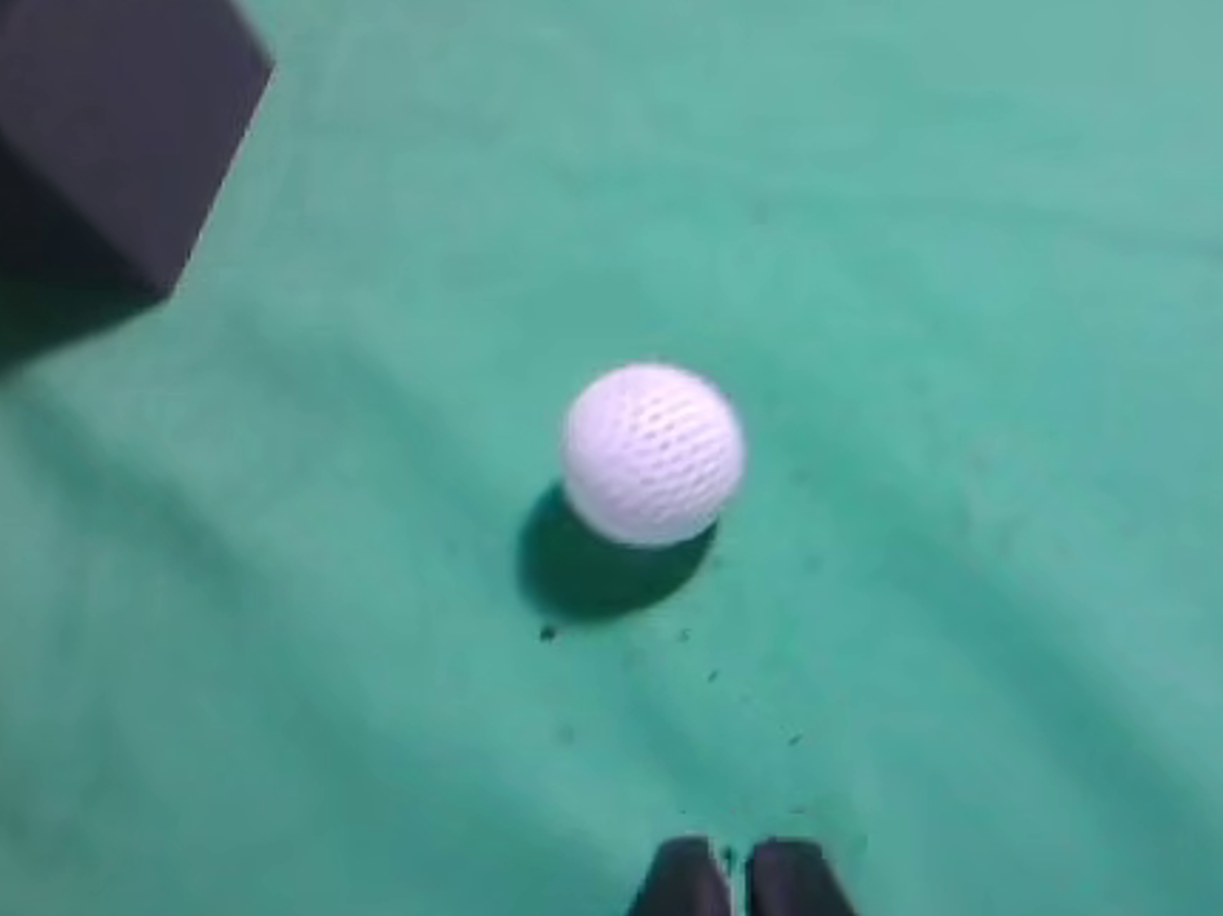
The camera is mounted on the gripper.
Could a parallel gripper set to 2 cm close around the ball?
Nope.
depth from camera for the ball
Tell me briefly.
The estimated depth of the ball from the camera is 28.7 cm.
